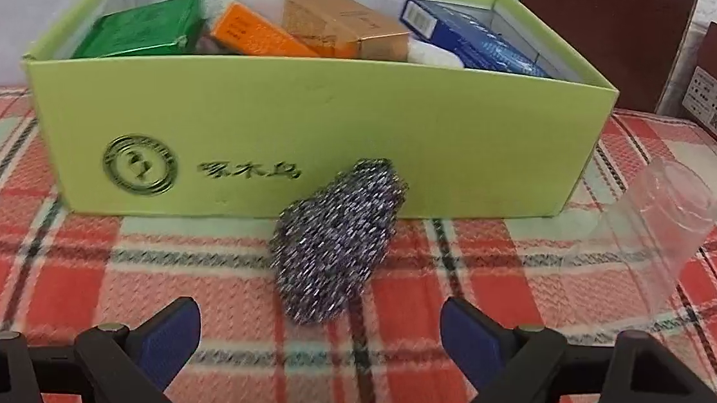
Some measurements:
the scourer near [336, 241]_width (m)	0.042
dist the green box near [320, 132] to the scourer near [336, 241] (m)	0.048
the green box near [320, 132] distance from viewpoint (m)	0.201
the scourer near [336, 241] depth estimate (m)	0.185
